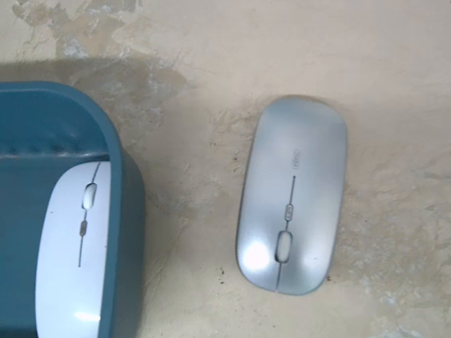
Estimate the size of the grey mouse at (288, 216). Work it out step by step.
True span: about 11.0 cm
Edges: (276, 291), (308, 99)
Span in pixels = sqrt((308 - 276)^2 + (291 - 99)^2) = 195 px
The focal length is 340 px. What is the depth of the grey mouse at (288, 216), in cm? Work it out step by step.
Distance = focal length * true span / span in pixels = 340 * 11.0 / 195 = 19.2 cm
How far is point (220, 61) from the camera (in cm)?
24.3
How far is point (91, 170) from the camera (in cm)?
21.0
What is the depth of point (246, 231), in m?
0.194
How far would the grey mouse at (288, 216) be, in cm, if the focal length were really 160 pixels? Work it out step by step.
Distance = focal length * true span / span in pixels = 160 * 11.0 / 195 = 9.0 cm
